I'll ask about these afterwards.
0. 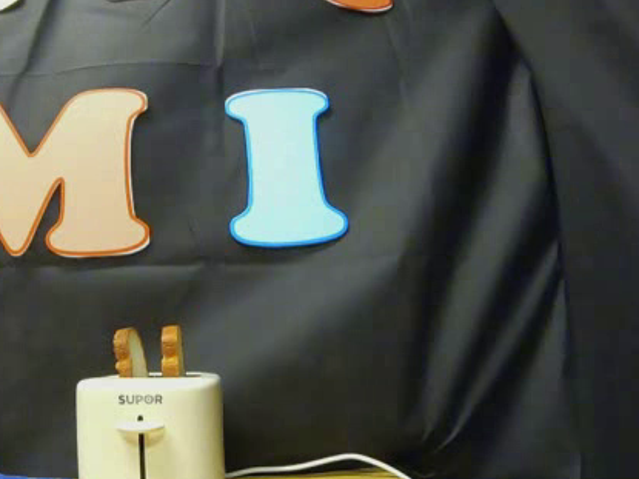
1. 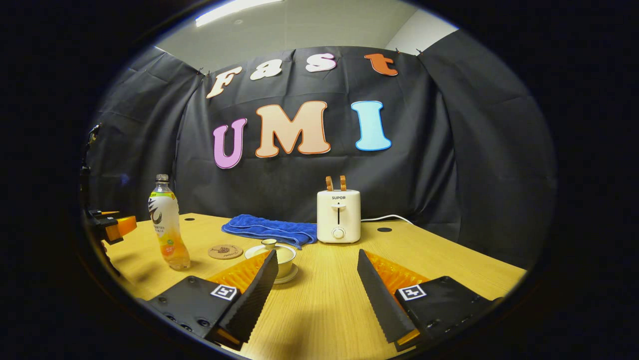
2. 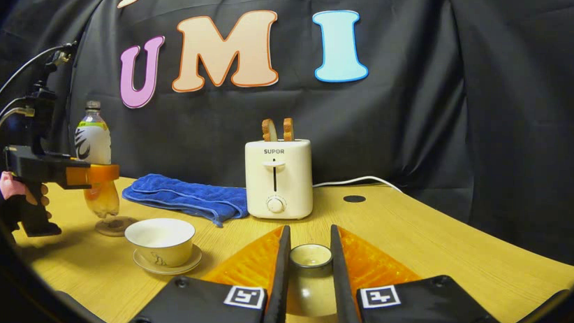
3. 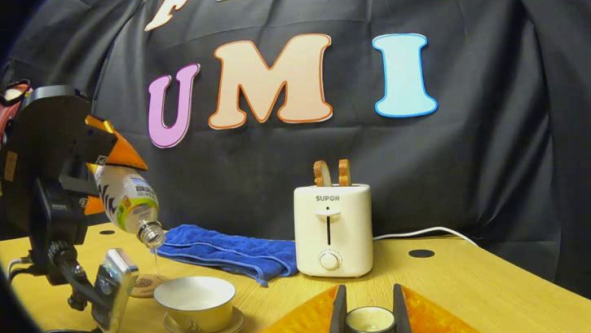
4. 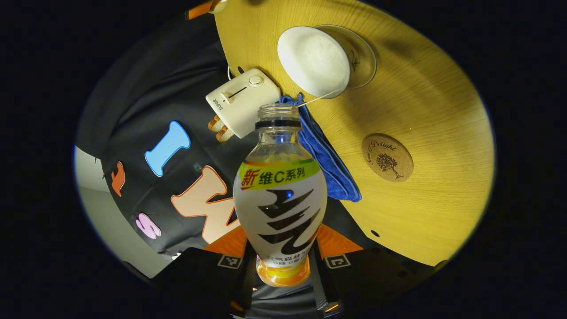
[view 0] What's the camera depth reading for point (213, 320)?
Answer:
29.3in
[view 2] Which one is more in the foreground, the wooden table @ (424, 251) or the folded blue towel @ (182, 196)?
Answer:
The wooden table
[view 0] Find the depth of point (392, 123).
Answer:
34.5in
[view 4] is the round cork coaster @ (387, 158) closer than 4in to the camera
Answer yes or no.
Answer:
No
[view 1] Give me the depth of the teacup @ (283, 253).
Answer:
9.9in
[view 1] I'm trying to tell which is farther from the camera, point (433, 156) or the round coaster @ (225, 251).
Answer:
Point (433, 156)
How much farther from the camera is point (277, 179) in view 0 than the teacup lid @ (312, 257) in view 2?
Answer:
27.4in
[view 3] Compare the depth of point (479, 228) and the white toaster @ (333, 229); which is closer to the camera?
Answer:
The white toaster @ (333, 229)
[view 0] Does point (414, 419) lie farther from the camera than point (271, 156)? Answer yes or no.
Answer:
No
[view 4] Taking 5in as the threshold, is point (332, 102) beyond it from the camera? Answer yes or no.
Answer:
Yes
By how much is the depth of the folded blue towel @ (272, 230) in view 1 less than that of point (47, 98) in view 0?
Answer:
10.9in
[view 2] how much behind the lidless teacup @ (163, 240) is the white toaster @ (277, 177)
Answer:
7.1in
